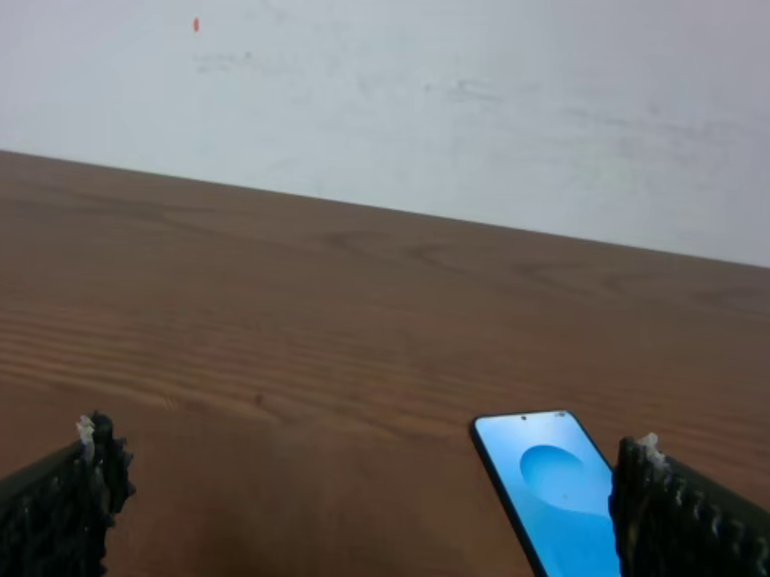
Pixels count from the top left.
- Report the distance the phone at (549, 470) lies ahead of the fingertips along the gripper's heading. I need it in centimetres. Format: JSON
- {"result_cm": 15.6}
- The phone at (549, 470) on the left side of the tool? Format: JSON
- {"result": false}
